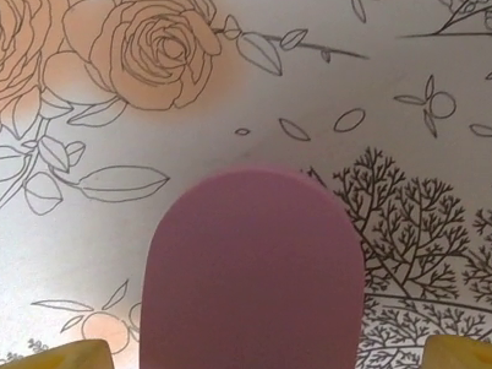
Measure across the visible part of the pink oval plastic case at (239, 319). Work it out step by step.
Actual size ≈ 4.0 cm
Endpoints: (143, 314), (360, 326)
Apparent size = √((360 − 143)² + (326 − 314)²) = 217 px
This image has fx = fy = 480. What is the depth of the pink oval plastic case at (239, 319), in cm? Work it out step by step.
Depth = focal length × actual size ÷ apparent size = 480 × 4.0 ÷ 217 = 8.8 cm
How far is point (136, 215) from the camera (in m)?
0.109
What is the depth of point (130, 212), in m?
0.109
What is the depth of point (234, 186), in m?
0.085
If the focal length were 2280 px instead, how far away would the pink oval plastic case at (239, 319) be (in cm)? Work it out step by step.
Depth = focal length × actual size ÷ apparent size = 2280 × 4.0 ÷ 217 = 42.0 cm
